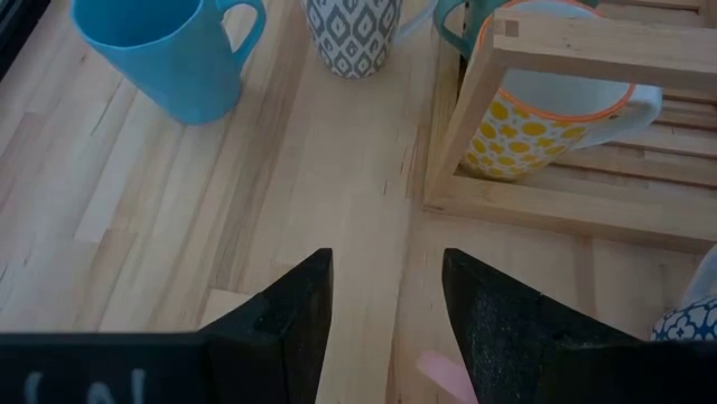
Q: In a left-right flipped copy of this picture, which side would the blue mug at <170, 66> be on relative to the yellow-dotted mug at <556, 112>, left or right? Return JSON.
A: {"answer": "right"}
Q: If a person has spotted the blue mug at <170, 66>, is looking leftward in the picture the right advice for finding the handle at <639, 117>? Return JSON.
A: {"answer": "no"}
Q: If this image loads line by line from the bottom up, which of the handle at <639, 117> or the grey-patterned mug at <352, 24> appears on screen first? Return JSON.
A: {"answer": "the handle"}
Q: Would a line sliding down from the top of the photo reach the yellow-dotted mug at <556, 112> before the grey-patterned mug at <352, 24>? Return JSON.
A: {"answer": "no"}
